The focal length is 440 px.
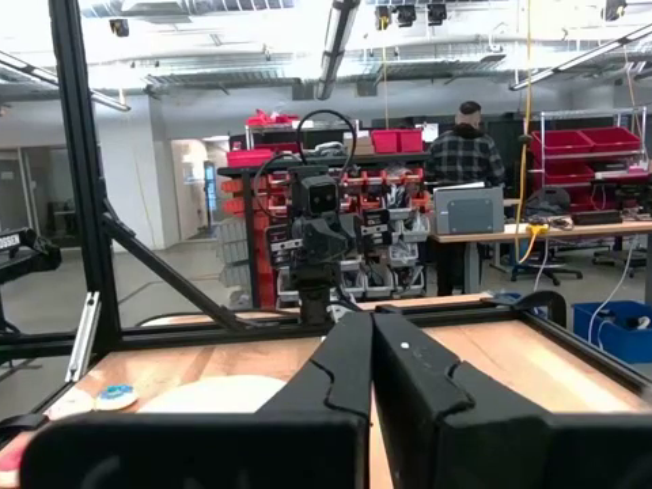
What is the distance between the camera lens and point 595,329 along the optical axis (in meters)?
2.594

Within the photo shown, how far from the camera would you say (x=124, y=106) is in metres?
4.972

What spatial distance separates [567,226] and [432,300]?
1.986 m

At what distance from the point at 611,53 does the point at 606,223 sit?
3335 millimetres

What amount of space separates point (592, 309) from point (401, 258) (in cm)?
137.1

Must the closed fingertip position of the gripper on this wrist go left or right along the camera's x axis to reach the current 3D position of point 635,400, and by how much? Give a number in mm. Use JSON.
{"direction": "right", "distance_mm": 345}

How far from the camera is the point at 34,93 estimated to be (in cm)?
491.7

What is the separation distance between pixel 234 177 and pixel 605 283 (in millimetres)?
2974

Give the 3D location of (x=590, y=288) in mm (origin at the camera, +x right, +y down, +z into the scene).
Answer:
(2045, 342, 3375)

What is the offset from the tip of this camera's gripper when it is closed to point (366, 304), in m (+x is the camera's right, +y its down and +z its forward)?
(0.067, 0.099, 0.748)

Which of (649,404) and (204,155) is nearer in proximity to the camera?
(649,404)

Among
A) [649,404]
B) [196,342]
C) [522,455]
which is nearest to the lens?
[522,455]

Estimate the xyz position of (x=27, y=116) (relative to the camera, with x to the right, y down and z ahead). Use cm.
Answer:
(-336.6, -144.9, 492.8)

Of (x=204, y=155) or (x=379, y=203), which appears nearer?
(x=379, y=203)

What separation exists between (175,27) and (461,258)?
147.97 inches

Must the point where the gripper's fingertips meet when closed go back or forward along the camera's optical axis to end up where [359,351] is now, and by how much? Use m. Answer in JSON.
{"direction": "back", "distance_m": 0.032}

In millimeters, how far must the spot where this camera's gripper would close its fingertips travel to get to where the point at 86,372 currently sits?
709

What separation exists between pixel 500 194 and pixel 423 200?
40.2cm

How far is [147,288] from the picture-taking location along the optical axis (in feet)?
13.210

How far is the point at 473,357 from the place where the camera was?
64.6cm

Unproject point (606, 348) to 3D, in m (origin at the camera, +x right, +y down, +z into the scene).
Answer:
(1.611, 0.597, 2.499)

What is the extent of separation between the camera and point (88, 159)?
2.333ft

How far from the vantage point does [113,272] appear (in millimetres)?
762

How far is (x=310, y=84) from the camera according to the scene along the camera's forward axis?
5215 millimetres

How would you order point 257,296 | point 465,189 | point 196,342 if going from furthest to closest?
1. point 257,296
2. point 465,189
3. point 196,342

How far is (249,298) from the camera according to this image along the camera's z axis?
115.74 inches
